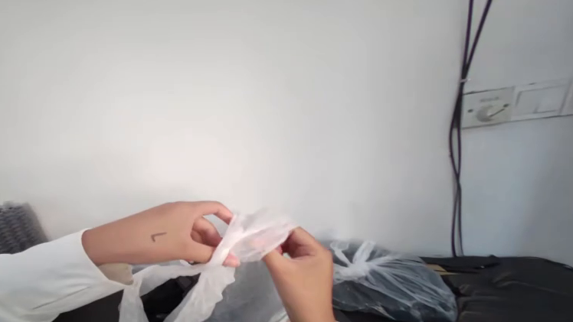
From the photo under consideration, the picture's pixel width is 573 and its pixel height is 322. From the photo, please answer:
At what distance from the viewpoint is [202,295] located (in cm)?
21.8

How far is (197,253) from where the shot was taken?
182 millimetres

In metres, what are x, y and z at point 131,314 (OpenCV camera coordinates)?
(-0.190, 0.267, 0.237)

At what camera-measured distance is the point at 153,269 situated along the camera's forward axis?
0.274 m

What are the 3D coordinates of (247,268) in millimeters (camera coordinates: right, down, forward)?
(-45, 187, 300)

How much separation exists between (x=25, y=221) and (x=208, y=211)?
70.7 centimetres

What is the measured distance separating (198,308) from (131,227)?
0.548 feet

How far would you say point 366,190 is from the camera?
0.717 meters

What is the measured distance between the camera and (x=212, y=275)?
0.215 meters

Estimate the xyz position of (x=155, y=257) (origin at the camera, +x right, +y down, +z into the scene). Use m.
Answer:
(-0.095, 0.098, 0.155)

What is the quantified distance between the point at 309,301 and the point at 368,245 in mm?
435

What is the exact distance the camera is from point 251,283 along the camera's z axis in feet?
0.988

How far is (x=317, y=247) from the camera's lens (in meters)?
0.256

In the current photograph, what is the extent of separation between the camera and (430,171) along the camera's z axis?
732mm

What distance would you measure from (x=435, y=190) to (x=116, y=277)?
753 mm

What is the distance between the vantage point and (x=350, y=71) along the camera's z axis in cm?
65.2

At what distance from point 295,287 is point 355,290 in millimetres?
390
